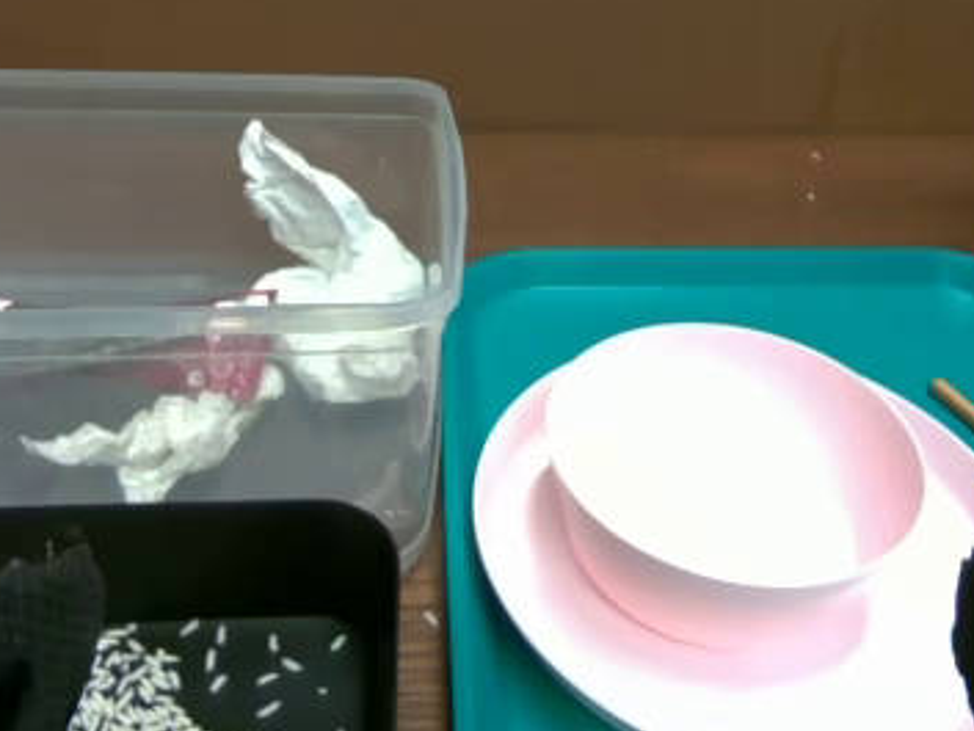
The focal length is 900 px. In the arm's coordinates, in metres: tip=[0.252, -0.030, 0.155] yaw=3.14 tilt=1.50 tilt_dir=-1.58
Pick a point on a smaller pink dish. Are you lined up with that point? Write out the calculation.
Smaller pink dish: at (735, 459)
Spot straight below the gripper: below the picture
Error right in the picture ≈ 0.083 m
Error up in the picture ≈ 0.173 m
Picture right, in the arm's axes = (cos(yaw), sin(yaw)) = (cos(3.14), sin(3.14)) = (-1.000, 0.002)
Picture up, in the arm's axes = (-sin(yaw), cos(yaw)) = (-0.002, -1.000)
Move = error right * picture right + error up * picture up = 0.083 * (-1.000, 0.002) + 0.173 * (-0.002, -1.000) = (-0.083, -0.173) m
Target = tip + move = (0.252, -0.030) + (-0.083, -0.173) = (0.169, -0.203) m
Distance to move = sqrt((-0.083)^2 + (-0.173)^2) = 0.192 m
Lined up (within 0.02 m)? 0.192 >= 0.02, so no
